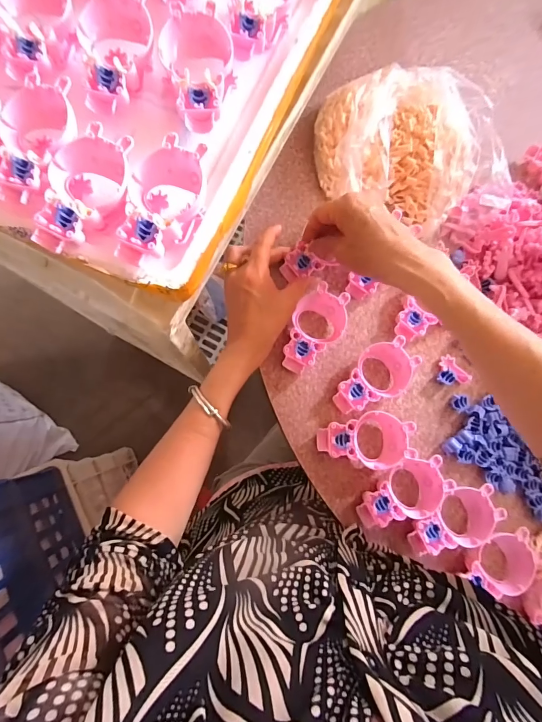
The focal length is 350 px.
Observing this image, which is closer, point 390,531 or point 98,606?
point 98,606

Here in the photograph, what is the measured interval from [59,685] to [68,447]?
1035 millimetres

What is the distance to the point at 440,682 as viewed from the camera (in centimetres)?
18.6

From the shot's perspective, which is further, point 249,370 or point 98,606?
point 249,370

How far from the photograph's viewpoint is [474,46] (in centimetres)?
51.1

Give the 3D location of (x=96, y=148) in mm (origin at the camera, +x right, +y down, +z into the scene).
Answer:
(-139, -170, 282)

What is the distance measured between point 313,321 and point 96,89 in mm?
293

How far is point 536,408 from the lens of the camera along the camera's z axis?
27.5 centimetres

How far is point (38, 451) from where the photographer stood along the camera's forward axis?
997 mm

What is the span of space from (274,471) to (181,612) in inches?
13.66

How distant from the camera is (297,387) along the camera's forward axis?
1.321ft

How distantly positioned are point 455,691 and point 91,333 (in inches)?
46.94

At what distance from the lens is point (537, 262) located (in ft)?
1.372

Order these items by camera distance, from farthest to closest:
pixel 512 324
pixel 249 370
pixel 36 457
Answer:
1. pixel 36 457
2. pixel 249 370
3. pixel 512 324

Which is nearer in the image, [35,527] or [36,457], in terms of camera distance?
[35,527]

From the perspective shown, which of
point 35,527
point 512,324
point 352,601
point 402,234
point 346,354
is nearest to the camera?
point 352,601

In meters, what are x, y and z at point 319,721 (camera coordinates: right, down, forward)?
(0.022, 0.166, 0.163)

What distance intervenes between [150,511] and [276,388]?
6.92 inches

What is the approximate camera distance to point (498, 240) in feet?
1.396

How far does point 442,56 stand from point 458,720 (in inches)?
27.68

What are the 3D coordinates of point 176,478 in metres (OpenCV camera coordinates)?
(-0.091, 0.114, 0.343)

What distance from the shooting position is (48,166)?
272mm

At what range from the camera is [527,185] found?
0.477m
